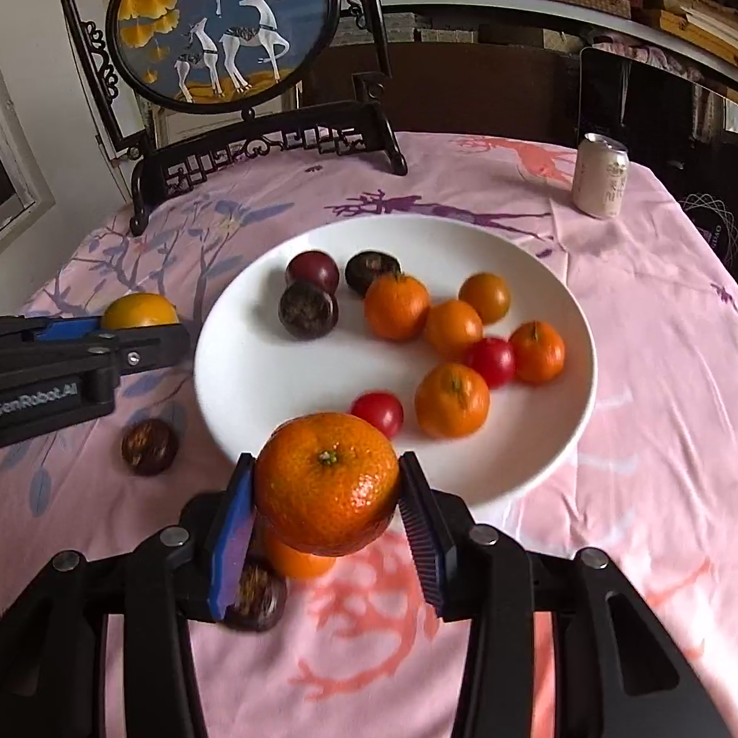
the orange at (327, 469) real width: 1.6 inches
camera proximity the drink can vs the orange at (327, 469): the orange
3D dist the dark passion fruit at (365, 266) to the drink can at (601, 165): 11.7 inches
the white plate distance to camera: 9.9 inches
